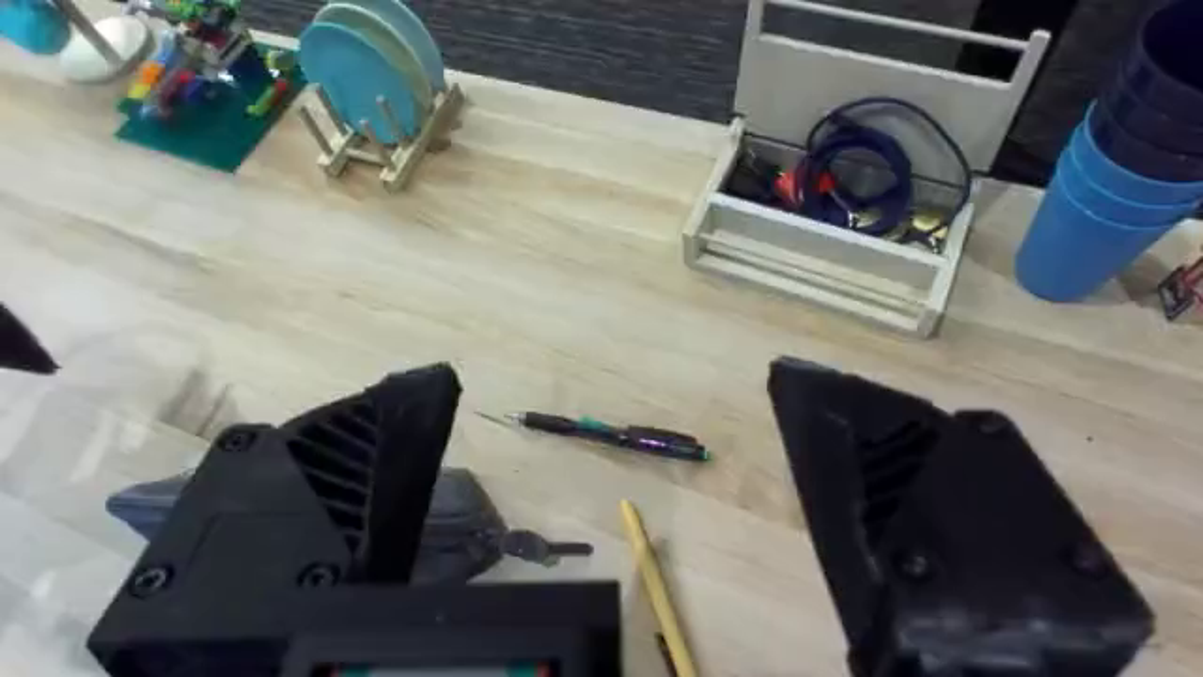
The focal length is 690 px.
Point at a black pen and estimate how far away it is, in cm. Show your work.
Pixel: (662, 442)
Edges: (508, 415), (708, 451)
Span in the image = √((708 - 508)² + (451 - 415)²) = 203 px
Real span ≈ 14.5 cm
Distance from the camera = focal length · real span / span in the image = 690 · 14.5 / 203 = 49.3 cm
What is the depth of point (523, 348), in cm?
52.2
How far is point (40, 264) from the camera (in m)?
0.63
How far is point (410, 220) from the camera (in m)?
0.60
